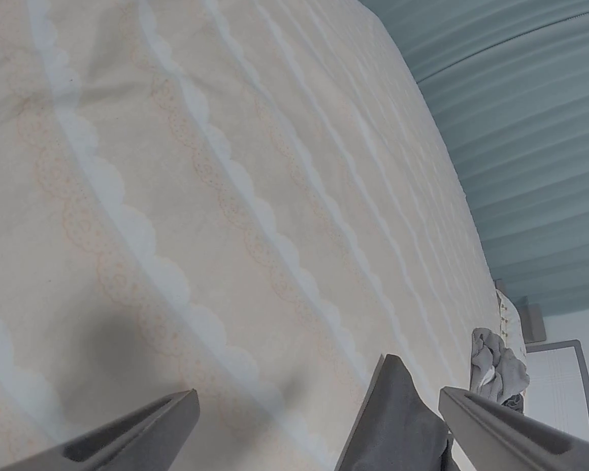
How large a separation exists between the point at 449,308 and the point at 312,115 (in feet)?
1.330

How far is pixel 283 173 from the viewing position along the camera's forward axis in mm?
203

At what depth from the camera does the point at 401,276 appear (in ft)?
0.989

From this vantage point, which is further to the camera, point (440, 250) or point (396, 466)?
point (440, 250)

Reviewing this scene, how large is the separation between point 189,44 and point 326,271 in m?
0.205

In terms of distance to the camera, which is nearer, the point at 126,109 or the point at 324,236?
the point at 126,109

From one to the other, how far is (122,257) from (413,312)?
311 mm

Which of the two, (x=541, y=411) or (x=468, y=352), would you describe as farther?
(x=541, y=411)

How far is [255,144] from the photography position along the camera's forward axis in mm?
192

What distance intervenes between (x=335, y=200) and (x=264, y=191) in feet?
0.276

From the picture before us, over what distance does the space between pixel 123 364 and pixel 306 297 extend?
12.1cm

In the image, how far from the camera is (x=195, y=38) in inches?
7.00

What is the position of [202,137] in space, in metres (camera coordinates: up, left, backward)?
(0.063, 0.058, -0.161)

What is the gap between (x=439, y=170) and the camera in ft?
2.319

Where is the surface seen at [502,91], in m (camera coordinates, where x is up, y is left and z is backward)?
(0.767, -1.022, -1.012)

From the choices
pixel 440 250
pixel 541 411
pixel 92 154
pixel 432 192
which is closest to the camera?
pixel 92 154

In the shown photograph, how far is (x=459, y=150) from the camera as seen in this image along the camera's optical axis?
1.262m

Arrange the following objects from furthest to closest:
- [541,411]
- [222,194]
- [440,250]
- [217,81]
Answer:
[541,411] > [440,250] > [217,81] > [222,194]

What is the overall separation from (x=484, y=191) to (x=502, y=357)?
1.120 meters

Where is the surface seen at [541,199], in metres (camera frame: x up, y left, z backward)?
(0.242, -1.332, -1.077)

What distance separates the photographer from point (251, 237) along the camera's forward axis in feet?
0.540

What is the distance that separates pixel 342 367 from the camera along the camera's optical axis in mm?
184

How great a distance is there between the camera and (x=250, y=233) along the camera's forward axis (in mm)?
164
